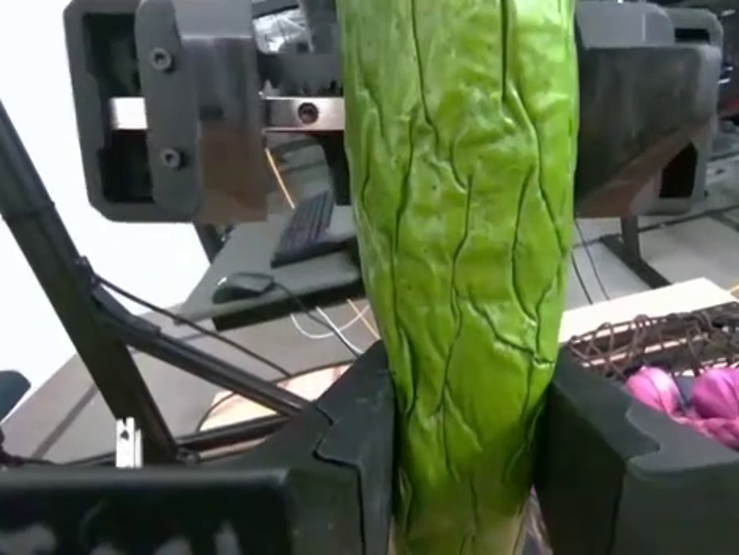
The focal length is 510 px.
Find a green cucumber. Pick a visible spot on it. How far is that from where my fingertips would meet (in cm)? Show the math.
Where the fingertips would meet: at (462, 357), depth ≈ 10.9 cm
Green cucumber: at (457, 52), depth ≈ 6.9 cm
Forward = object depth − fingertip depth = 6.9 − 10.9 = -4.0 cm
Right of the fingertips ≈ -0.5 cm
Down from the fingertips ≈ -4.8 cm
Straight-line distance = √(forward² + right² + down²) = √((-4.0)² + (-0.5)² + (-4.8)²) = 6.3 cm
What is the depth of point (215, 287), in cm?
102.3
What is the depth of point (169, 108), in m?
0.125
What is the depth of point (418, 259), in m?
0.077
